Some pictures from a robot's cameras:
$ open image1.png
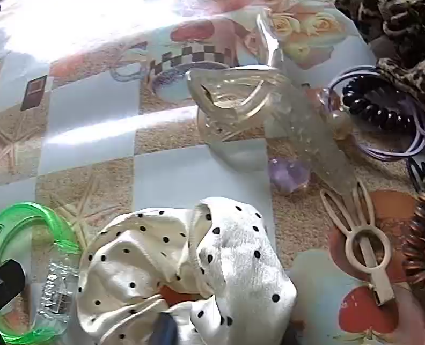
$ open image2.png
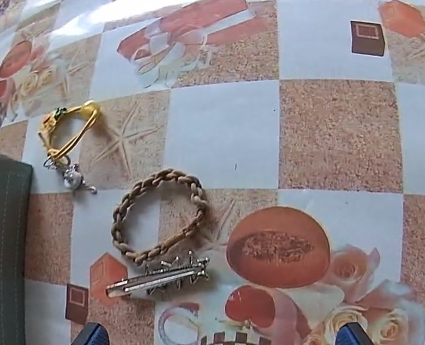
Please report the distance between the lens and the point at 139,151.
approximately 0.20 m
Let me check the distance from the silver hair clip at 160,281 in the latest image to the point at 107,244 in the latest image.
approximately 0.05 m
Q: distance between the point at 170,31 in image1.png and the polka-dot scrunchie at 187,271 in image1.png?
approximately 0.15 m
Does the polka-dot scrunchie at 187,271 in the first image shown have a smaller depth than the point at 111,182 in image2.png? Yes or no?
yes
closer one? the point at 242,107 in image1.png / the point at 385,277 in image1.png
the point at 385,277 in image1.png
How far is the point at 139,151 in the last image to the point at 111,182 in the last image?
approximately 0.03 m
